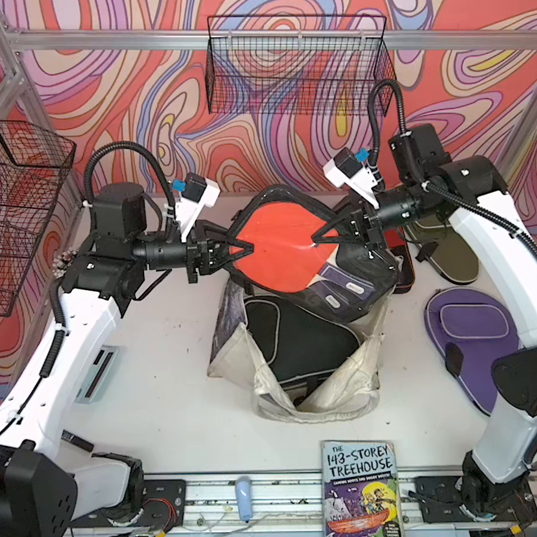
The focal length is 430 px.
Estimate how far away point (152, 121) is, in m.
1.084
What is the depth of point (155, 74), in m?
0.989
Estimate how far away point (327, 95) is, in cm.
103.7
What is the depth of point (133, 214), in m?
0.574
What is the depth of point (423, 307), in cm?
98.4
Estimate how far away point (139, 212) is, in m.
0.580
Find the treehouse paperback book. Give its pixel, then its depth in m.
(362, 528), 0.702 m
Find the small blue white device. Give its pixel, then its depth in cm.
(243, 484), 73.9 cm
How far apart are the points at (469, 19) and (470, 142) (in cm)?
32.8
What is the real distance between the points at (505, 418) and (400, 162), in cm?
37.3
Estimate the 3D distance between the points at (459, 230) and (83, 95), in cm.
87.5
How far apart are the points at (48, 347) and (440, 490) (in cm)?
69.2
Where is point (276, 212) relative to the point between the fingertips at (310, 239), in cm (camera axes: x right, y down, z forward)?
-5.3, -3.9, -3.8
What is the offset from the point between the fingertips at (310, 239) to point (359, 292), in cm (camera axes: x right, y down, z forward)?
8.5, 8.8, 4.1
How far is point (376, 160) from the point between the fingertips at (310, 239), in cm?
15.6
